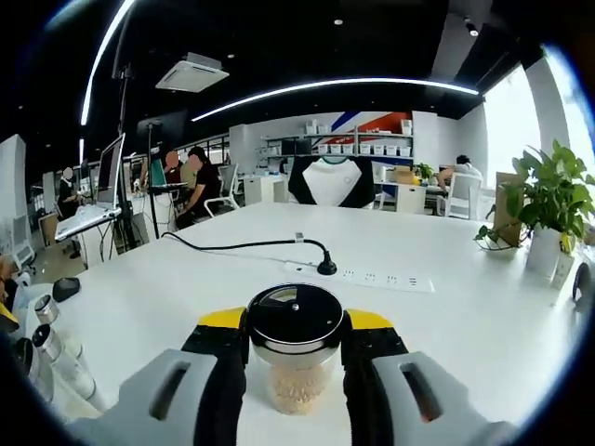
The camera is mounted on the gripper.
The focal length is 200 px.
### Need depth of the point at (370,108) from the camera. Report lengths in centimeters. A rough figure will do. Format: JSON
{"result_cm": 407}

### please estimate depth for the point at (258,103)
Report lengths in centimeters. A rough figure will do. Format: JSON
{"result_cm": 461}

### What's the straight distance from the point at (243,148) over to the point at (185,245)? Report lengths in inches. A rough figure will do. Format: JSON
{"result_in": 204}

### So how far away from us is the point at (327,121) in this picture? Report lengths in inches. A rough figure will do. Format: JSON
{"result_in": 184}

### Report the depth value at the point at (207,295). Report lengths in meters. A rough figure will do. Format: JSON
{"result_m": 0.29}

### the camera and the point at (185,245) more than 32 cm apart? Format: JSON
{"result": true}

